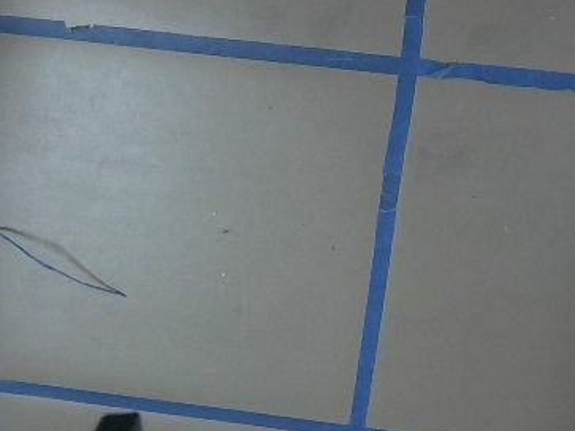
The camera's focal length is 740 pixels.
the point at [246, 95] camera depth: 16.1 in
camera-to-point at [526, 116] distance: 15.6 in
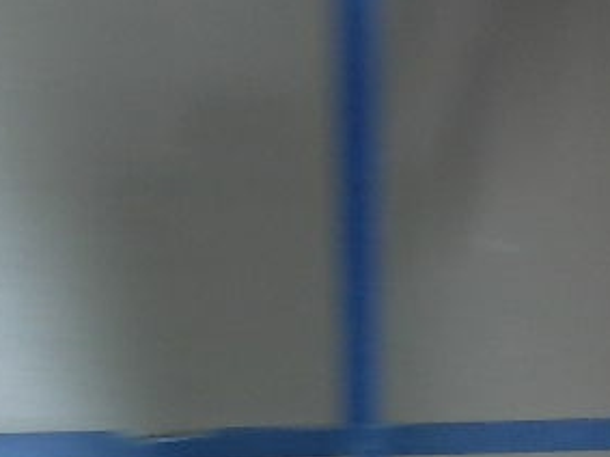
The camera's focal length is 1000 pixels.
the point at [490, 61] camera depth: 9.4 in
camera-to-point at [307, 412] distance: 10.4 in
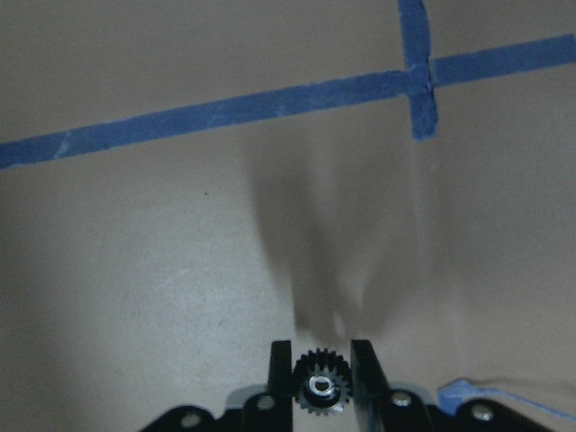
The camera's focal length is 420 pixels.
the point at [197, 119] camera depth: 6.3 in
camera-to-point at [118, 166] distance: 6.6 in
